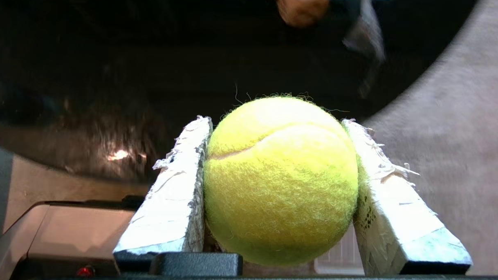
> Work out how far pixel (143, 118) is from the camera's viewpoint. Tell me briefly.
33.1 centimeters, roughly.
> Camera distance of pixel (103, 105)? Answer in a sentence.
It's about 33.8 centimeters away.
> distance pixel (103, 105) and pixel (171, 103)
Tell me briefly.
approx 8.9 centimeters
